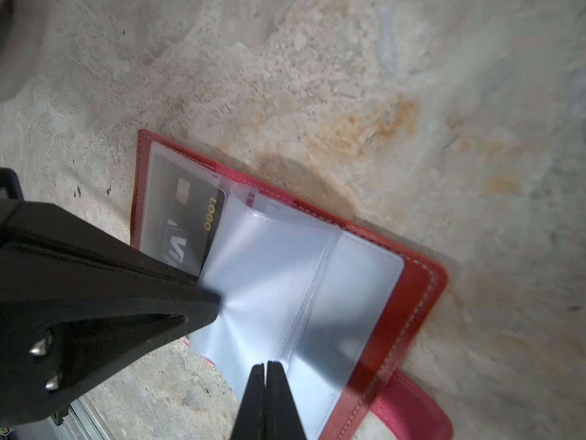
quick q: point (x=266, y=31) under 40mm from the cam?

No.

quick q: point (x=425, y=295) under 41mm from the cam?

No.

quick q: point (x=169, y=19) under 90mm from the cam?

No.

quick q: point (x=258, y=164) under 70mm from the cam?

No.

